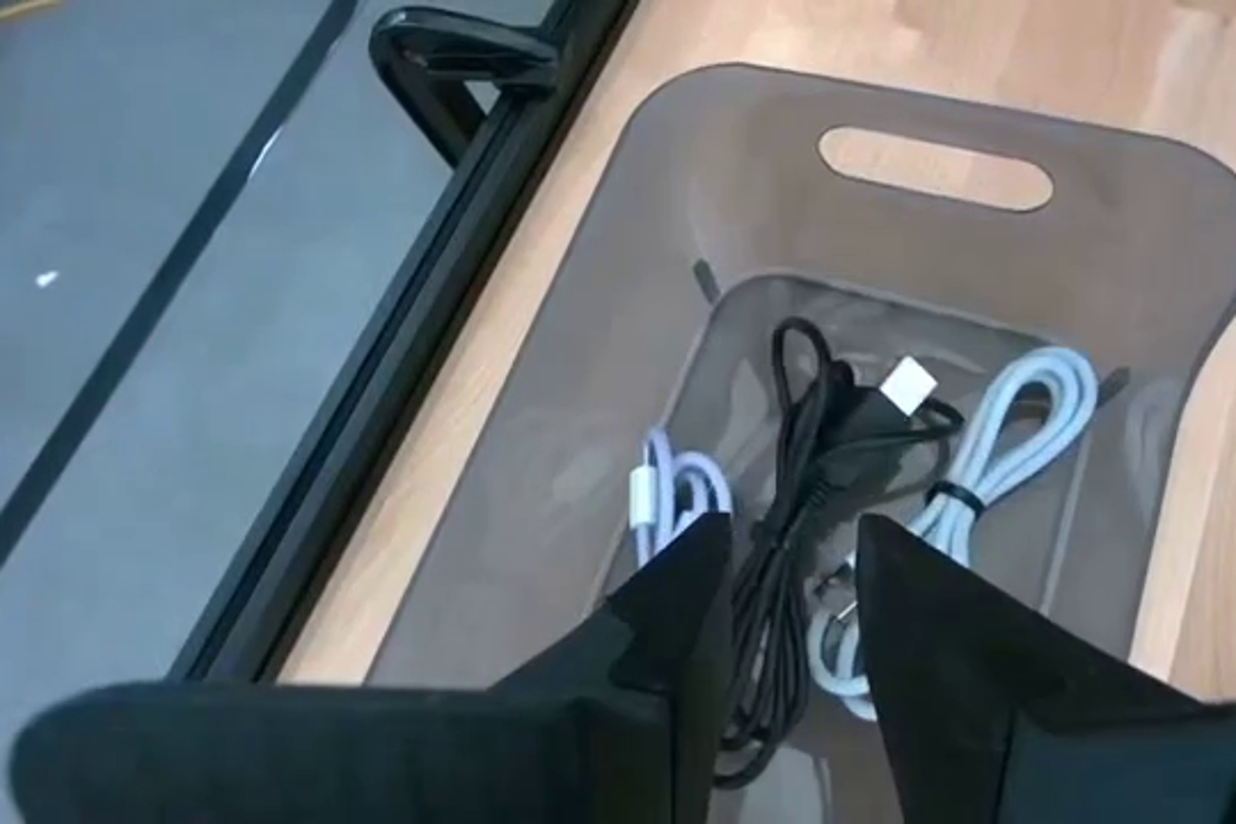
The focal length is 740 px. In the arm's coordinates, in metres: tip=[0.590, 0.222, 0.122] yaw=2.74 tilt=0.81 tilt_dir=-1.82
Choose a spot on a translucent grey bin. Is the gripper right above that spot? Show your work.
Translucent grey bin: pixel (900, 271)
Spot straight below the gripper: (826, 647)
Error right in the picture: about 0.029 m
Error up in the picture: about 0.110 m
Picture right, in the arm's axes = (cos(yaw), sin(yaw)) = (cos(2.74), sin(2.74)) = (-0.920, 0.391)
Picture up, in the arm's axes = (-sin(yaw), cos(yaw)) = (-0.391, -0.920)
Move = error right * picture right + error up * picture up = 0.029 * (-0.920, 0.391) + 0.110 * (-0.391, -0.920) = (-0.070, -0.090) m
Target = tip + move = (0.590, 0.222) + (-0.070, -0.090) = (0.520, 0.132) m
Length of the move = sqrt((-0.070)^2 + (-0.090)^2) = 0.114 m
Lined up (within 0.02 m)? 0.114 >= 0.02, so no
